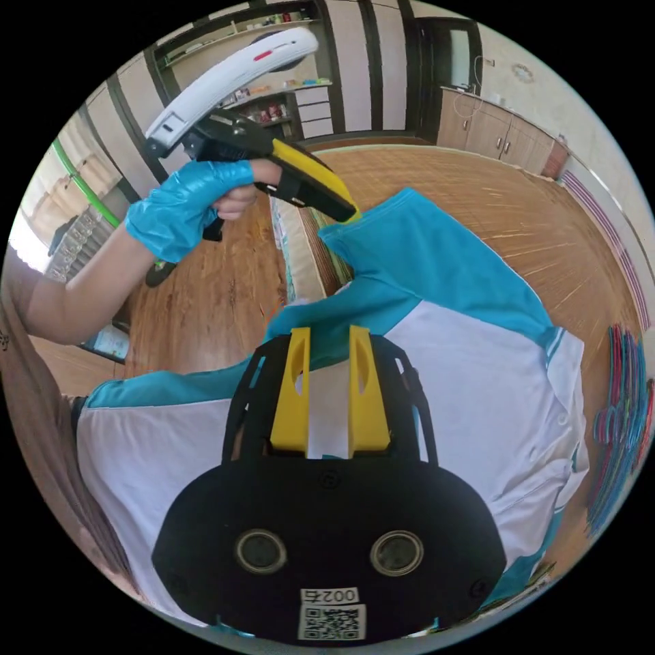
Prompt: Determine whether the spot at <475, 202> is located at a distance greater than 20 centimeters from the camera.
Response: Yes

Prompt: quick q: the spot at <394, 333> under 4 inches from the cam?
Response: No

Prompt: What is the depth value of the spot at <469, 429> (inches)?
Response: The camera is 5.9 inches from the spot at <469, 429>.

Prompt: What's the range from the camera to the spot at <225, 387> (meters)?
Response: About 0.196 meters from the camera.

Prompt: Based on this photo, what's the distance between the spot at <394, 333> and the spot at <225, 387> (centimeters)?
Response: Around 20.0 centimeters.

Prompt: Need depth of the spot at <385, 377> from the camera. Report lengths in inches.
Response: I'd estimate 3.3 inches.

